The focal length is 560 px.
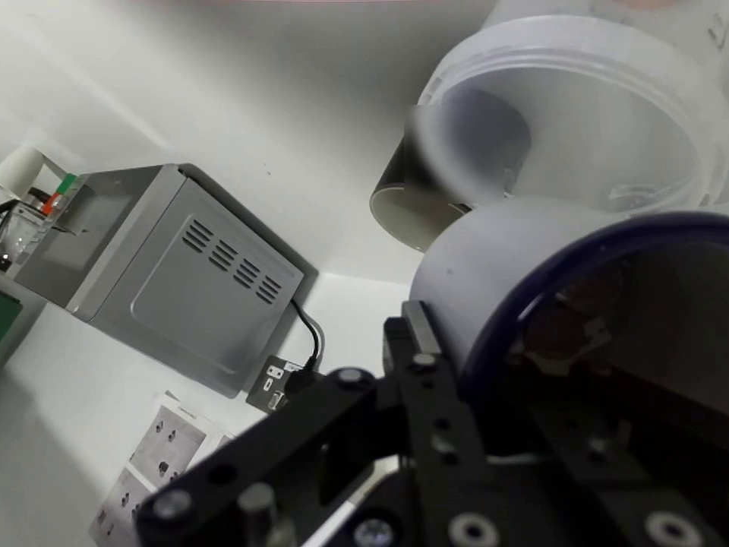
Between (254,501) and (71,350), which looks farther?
(71,350)

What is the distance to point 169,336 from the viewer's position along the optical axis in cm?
67.4

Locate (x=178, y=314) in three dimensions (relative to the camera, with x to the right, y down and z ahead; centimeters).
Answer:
(-23.4, 5.1, 68.0)

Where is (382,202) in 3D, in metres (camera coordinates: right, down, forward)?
(0.012, -0.048, 0.371)

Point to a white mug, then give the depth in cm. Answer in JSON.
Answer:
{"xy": [483, 254], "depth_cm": 14.9}

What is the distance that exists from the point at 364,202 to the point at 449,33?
0.252 metres

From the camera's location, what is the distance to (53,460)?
0.960 m

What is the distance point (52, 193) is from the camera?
99.9cm

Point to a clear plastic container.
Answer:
(703,130)

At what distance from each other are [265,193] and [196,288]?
152 mm

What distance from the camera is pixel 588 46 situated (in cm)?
14.2

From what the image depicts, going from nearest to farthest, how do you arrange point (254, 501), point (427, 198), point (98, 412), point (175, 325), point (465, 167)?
point (254, 501) < point (465, 167) < point (427, 198) < point (175, 325) < point (98, 412)

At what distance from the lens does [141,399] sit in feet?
2.982

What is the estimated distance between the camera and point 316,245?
743 millimetres

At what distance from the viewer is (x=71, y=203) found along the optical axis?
2.799ft

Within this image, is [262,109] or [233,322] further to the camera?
[233,322]

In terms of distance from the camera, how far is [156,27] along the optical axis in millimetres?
480

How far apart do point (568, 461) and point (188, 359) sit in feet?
2.175

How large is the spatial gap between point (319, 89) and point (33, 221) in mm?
983
